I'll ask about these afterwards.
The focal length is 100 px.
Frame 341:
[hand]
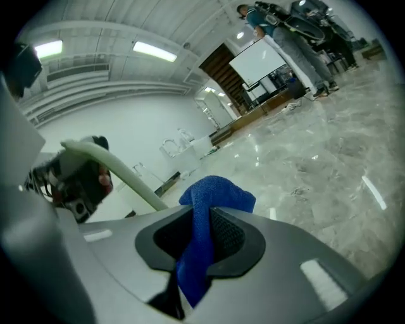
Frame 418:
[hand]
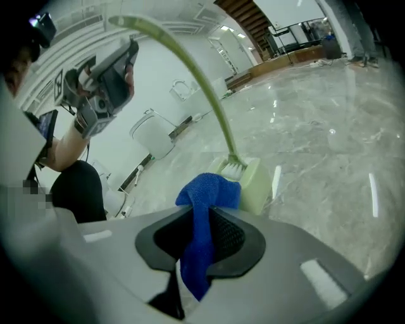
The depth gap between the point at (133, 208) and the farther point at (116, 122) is 0.69 m.
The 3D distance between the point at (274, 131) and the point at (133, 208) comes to 0.94 m.
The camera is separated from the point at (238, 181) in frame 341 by 0.56 m.
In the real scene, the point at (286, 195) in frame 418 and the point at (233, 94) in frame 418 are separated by 1.76 m, point to point.
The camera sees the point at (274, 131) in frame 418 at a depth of 0.30 m.
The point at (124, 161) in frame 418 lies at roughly 1.40 m from the camera.
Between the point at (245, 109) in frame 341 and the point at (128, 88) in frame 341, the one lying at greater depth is the point at (245, 109) in frame 341.
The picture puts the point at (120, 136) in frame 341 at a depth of 1.54 m.
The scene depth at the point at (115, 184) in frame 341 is 1.24 m.
